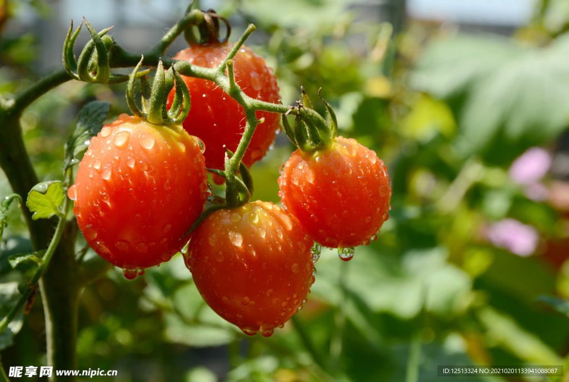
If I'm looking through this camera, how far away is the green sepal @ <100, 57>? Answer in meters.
0.160 meters

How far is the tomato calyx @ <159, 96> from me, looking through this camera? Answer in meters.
0.166 meters

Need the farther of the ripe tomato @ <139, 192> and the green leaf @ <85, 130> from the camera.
The green leaf

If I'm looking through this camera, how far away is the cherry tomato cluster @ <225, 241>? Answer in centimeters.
17.1 centimeters

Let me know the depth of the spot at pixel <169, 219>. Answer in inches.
6.6 inches

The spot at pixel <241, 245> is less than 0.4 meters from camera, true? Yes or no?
Yes

